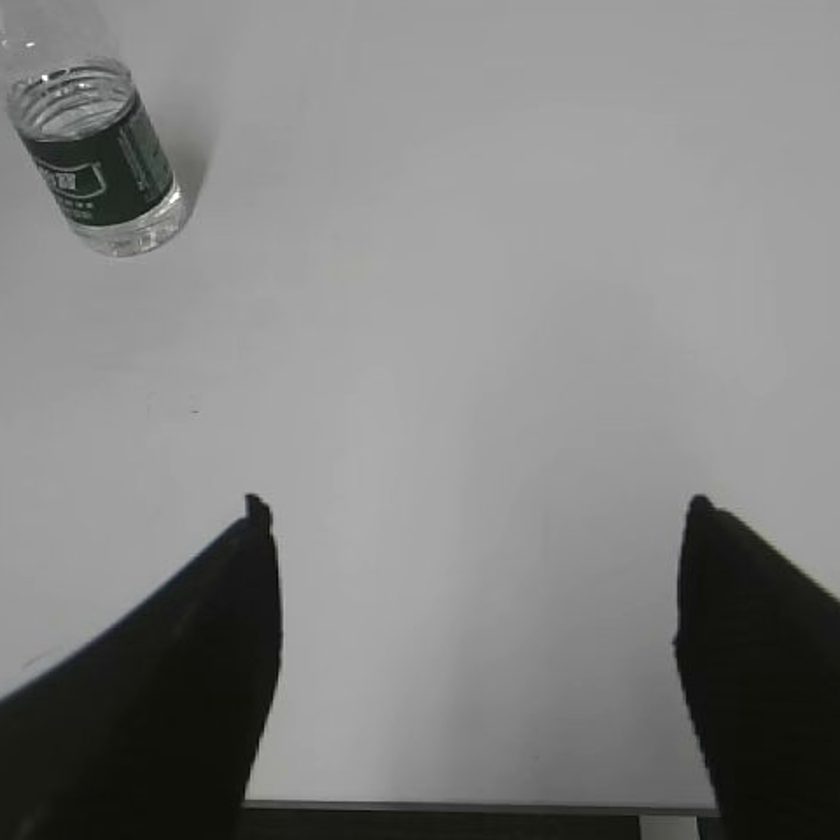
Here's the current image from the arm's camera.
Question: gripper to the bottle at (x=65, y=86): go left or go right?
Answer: left

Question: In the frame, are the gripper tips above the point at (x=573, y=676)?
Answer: Yes.

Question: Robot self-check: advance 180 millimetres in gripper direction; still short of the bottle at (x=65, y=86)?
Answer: Yes.

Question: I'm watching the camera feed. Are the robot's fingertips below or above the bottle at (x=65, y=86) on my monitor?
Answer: Below.

